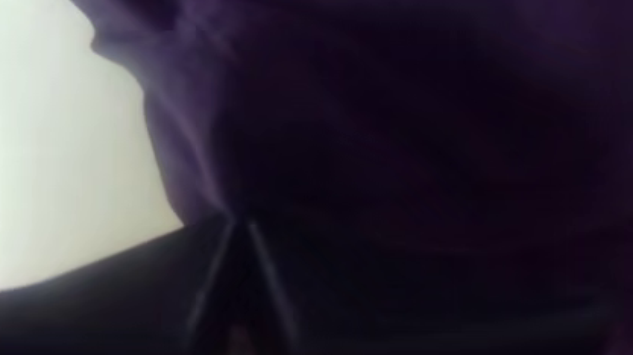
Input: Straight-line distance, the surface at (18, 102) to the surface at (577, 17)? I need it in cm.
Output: 22 cm
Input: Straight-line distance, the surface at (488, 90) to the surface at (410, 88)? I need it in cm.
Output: 2 cm
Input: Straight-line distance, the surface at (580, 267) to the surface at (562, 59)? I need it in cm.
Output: 6 cm
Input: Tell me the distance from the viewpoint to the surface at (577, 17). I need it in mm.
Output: 111 mm
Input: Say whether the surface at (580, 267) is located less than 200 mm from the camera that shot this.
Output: yes
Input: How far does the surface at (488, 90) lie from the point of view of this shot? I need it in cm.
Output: 12 cm
